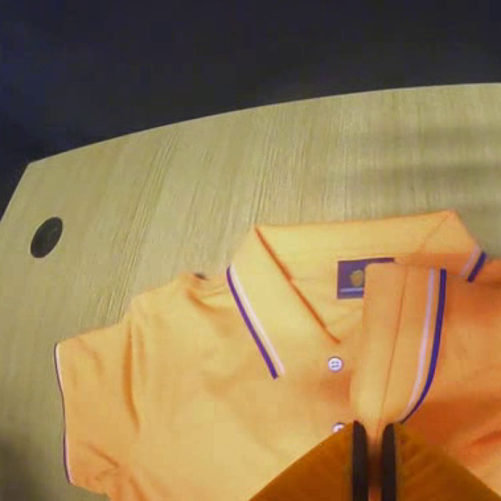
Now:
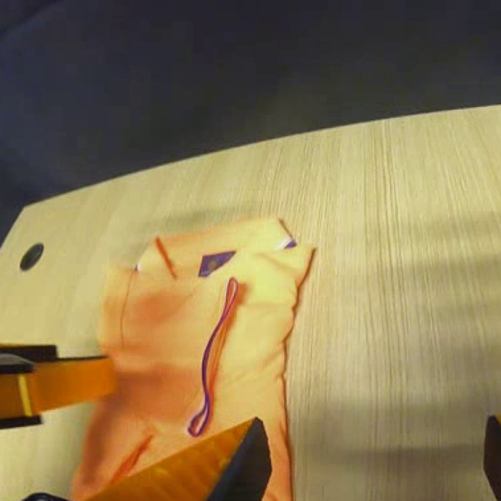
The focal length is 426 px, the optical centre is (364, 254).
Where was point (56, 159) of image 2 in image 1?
[74, 101]
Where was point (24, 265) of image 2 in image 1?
[37, 247]
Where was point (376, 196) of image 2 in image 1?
out of view
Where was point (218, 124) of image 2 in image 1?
[335, 59]
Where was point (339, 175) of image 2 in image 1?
out of view
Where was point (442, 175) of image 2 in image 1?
out of view
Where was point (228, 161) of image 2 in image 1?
[340, 110]
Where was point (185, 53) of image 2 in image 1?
out of view
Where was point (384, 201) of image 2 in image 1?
out of view
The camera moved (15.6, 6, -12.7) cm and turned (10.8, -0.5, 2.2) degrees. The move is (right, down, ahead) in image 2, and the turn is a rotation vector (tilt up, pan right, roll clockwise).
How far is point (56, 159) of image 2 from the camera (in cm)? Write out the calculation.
Same point in image 1: (74, 101)
Lens distortion: too large to triangulate
Depth ≈ 52.1 cm
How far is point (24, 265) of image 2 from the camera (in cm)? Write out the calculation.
Same point in image 1: (37, 247)
Lens distortion: too large to triangulate
Depth ≈ 51.1 cm
